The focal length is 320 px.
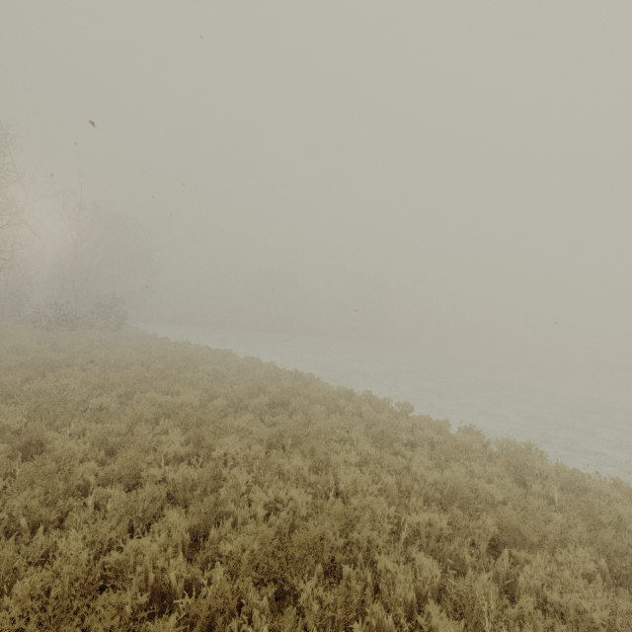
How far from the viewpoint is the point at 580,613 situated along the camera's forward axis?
358 centimetres

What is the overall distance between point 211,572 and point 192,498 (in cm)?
155

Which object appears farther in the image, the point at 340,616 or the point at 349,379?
the point at 349,379

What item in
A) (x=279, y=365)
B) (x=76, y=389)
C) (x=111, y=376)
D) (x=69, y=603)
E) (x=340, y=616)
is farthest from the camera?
(x=279, y=365)

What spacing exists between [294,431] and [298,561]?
12.4 feet

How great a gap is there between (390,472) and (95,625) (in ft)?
15.7

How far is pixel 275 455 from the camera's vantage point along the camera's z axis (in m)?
6.30

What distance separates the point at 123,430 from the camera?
6.81m

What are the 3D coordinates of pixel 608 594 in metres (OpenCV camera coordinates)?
(3.50, 3.33, 3.78)

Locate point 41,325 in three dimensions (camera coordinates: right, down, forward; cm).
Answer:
(-1909, 65, 2202)

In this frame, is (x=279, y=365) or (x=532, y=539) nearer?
(x=532, y=539)

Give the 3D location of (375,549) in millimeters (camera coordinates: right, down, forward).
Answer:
(759, 2968, 4016)

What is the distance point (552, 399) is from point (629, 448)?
8538mm

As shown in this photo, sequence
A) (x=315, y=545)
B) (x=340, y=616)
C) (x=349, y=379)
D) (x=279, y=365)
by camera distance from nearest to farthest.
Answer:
1. (x=340, y=616)
2. (x=315, y=545)
3. (x=349, y=379)
4. (x=279, y=365)

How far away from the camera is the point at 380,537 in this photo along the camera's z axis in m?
4.34

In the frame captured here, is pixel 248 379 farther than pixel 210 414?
Yes

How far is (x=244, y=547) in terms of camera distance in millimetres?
3812

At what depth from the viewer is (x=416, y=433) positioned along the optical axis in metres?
8.41

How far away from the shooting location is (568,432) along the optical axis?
39.3 ft

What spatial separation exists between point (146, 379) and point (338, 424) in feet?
23.8
